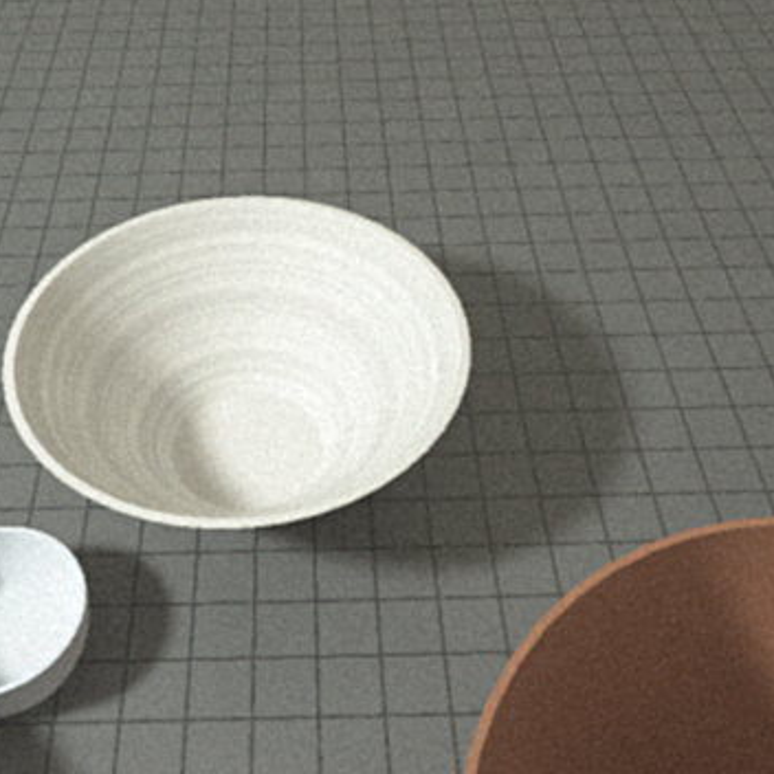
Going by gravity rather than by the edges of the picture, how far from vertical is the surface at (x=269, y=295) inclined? 39°.
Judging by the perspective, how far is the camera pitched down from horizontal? 47°.
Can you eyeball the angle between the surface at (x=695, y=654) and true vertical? 12°.
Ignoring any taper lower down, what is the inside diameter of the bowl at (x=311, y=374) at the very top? 18.9 cm.
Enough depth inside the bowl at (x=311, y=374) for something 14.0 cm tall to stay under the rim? No.
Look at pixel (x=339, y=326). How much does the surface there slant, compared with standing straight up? 39°.
